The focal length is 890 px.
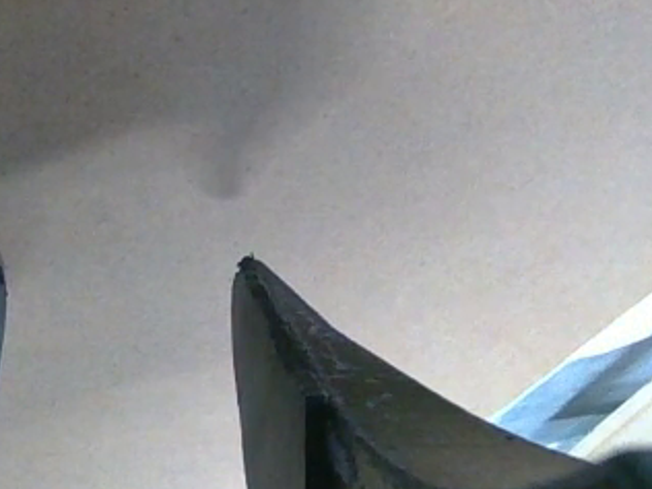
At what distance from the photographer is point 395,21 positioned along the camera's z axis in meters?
0.148

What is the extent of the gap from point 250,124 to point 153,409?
0.288 feet

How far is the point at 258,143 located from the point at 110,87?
0.111 feet

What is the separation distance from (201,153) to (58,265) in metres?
0.032

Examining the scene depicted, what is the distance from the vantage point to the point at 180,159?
5.77 inches

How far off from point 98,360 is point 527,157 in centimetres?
10.2

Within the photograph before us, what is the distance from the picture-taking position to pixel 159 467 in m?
0.234

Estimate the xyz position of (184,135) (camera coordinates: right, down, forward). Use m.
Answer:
(-0.023, -0.018, 0.143)

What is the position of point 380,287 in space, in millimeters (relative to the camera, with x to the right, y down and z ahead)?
(12, 10, 217)

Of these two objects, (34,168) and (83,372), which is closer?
(34,168)

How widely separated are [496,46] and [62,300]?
0.299 ft

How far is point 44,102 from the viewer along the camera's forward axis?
122 millimetres

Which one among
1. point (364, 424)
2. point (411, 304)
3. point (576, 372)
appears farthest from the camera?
point (576, 372)

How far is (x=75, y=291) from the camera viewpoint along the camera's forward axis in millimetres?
160

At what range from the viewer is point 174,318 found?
0.182 metres

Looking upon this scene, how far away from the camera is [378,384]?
3.73 inches

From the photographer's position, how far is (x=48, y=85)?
0.120m

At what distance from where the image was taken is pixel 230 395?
0.222m

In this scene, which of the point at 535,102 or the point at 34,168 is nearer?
the point at 34,168

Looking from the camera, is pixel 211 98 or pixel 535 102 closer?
pixel 211 98

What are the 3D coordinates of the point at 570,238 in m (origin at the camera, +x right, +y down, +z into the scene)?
(0.061, -0.002, 0.246)

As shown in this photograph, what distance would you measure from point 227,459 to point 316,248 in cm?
8.8

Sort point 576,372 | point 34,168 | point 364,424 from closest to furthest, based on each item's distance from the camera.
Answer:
point 364,424
point 34,168
point 576,372
